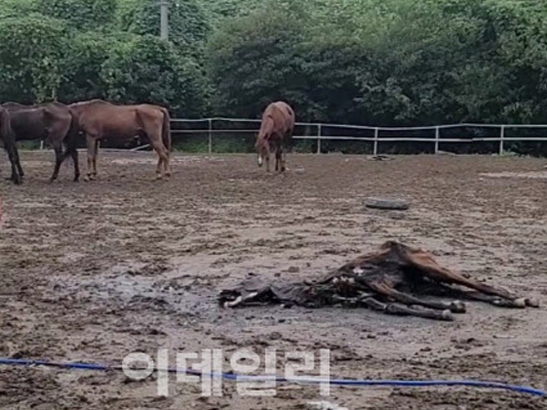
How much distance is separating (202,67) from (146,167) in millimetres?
12103

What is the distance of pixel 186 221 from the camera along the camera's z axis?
1065 centimetres

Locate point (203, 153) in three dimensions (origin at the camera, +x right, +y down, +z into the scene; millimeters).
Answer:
(-1925, -1430, 26453)

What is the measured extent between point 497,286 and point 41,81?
78.0ft

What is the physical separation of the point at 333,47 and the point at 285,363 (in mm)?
24010

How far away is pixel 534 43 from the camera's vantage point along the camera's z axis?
84.0 ft

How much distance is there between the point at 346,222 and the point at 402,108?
17.1 m

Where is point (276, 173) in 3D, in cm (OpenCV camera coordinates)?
(5, -57, 1743)

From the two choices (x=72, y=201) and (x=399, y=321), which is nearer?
(x=399, y=321)

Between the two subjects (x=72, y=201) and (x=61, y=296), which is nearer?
(x=61, y=296)

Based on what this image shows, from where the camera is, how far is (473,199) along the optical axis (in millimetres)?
13220

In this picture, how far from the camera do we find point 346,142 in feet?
90.4

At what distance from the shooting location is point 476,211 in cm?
1172

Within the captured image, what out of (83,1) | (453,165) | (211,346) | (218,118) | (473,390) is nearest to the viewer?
(473,390)

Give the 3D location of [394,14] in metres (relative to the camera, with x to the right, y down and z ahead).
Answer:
(3.73, -5.87, 29.88)

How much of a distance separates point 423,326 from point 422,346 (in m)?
0.50

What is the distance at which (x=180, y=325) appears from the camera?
580cm

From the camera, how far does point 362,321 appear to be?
19.5 ft

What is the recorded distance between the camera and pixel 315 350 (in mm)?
5201

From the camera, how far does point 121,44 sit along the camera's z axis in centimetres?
2971

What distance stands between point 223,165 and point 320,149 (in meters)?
7.22

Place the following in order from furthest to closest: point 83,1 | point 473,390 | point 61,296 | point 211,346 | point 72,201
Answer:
point 83,1, point 72,201, point 61,296, point 211,346, point 473,390

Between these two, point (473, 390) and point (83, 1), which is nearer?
point (473, 390)
